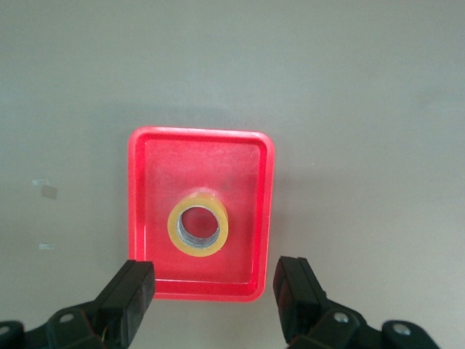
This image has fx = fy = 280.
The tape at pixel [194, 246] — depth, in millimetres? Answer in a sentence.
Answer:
Looking through the camera, the tape at pixel [194, 246] is about 499 millimetres away.
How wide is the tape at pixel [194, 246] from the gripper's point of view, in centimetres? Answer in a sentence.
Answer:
For the tape at pixel [194, 246], the width is 10.5 centimetres.
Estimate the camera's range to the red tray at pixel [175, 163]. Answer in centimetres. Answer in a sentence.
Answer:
The range from the camera to the red tray at pixel [175, 163] is 53.9 centimetres.
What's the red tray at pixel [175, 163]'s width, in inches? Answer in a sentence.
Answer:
From the image, the width of the red tray at pixel [175, 163] is estimated at 10.4 inches.
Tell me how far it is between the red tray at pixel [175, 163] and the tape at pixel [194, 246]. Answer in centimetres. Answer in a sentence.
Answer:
The distance of the red tray at pixel [175, 163] from the tape at pixel [194, 246] is about 16.1 centimetres.
